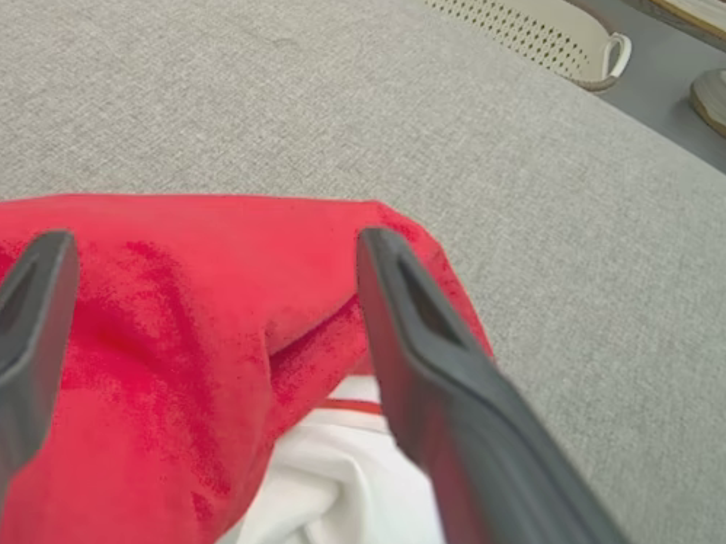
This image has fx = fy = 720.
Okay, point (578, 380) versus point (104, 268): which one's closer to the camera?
point (104, 268)
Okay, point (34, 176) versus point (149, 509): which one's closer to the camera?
point (149, 509)
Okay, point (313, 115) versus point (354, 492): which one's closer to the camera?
point (354, 492)
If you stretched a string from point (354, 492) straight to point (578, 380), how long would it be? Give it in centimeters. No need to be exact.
12
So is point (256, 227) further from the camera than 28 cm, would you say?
No
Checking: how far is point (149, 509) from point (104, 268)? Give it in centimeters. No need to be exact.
5
